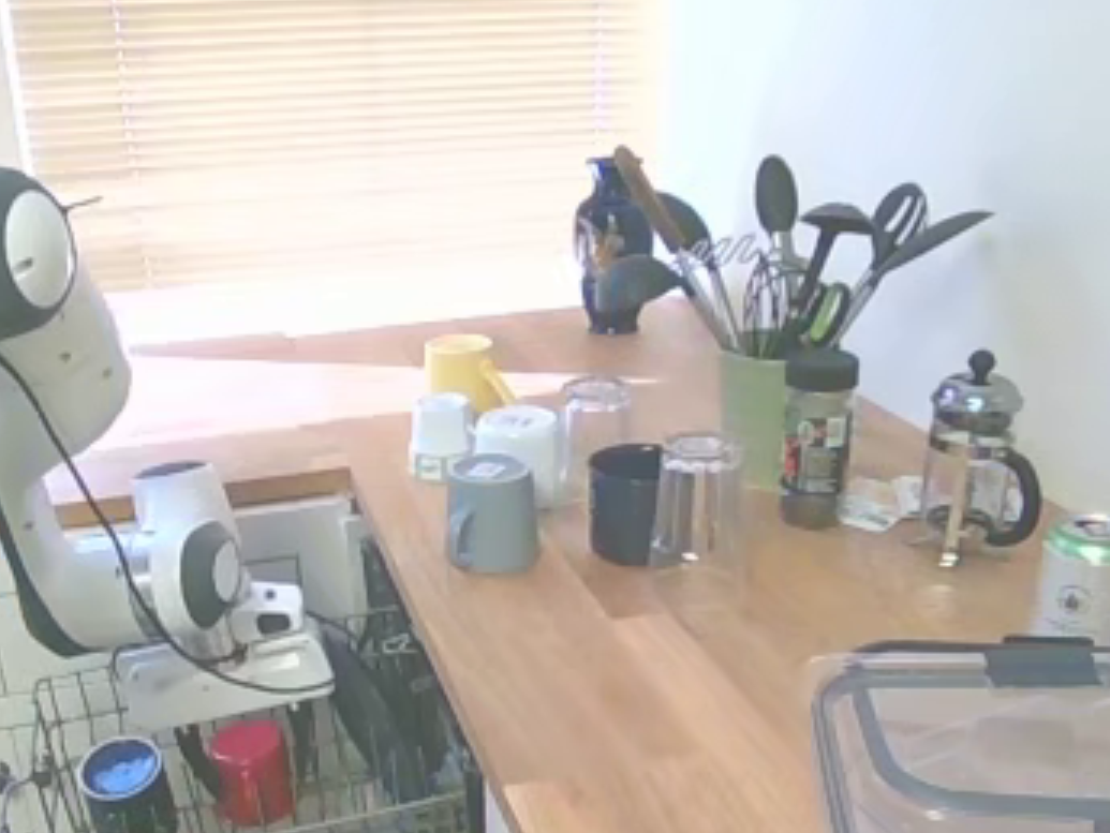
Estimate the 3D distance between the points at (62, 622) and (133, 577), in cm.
7.2
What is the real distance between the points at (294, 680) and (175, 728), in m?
0.128
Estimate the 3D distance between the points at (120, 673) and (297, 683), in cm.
17.0
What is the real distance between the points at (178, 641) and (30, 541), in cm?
20.5
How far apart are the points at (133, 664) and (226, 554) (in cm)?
18.0
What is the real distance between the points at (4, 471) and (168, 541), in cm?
15.6
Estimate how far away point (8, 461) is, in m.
0.945
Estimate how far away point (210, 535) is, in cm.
107.4
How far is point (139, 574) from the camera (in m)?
1.045
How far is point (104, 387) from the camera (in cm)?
90.2
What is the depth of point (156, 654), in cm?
119.8
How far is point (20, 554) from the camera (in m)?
1.020
